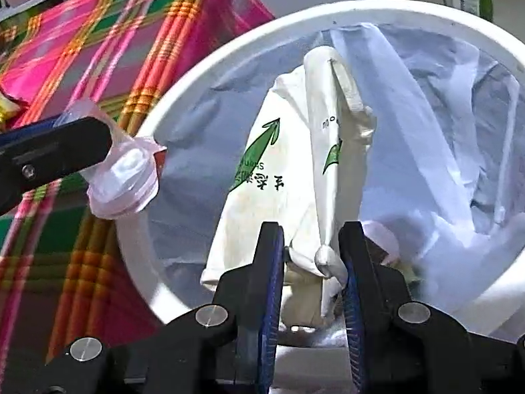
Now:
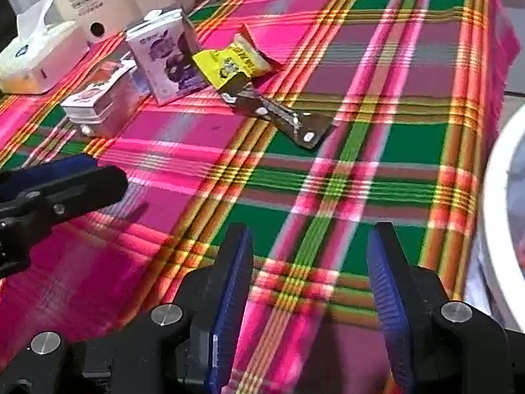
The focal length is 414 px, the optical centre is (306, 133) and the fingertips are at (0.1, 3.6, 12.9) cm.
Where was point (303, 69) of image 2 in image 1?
[42, 101]
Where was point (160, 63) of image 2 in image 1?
out of view
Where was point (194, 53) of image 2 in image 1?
out of view
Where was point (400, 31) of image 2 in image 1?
[117, 43]
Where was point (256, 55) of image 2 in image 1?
[5, 100]
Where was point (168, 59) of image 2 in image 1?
out of view
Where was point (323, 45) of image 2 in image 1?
[61, 74]
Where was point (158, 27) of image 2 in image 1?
out of view
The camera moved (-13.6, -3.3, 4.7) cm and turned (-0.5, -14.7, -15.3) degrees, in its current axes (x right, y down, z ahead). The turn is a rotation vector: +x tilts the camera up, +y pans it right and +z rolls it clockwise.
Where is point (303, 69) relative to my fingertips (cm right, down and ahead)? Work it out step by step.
In image 1: (42, 101)
Lens distortion: too large to triangulate
Depth ~ 32.9 cm
Right of the camera = (x - centre x) * depth / focal length = (303 - 306) * 32.9 / 414 = -0.2 cm
Down from the camera = (y - centre y) * depth / focal length = (69 - 133) * 32.9 / 414 = -5.1 cm
From the fingertips = (right, down, depth) - fingertips = (-0.2, -5.1, 32.9) - (0.1, 3.6, 12.9) = (-0.3, -8.7, 20.0) cm
Between the fingers? no
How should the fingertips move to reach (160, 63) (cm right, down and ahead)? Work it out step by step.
In image 1: out of view, so can't triangulate
Depth ~ 31.8 cm
Right of the camera ~ -11.8 cm
Down from the camera ~ -5.7 cm
From the fingertips = (right, down, depth) - fingertips = (-11.8, -5.7, 31.8) - (0.1, 3.6, 12.9) = (-11.9, -9.3, 18.9) cm
Between the fingers? no
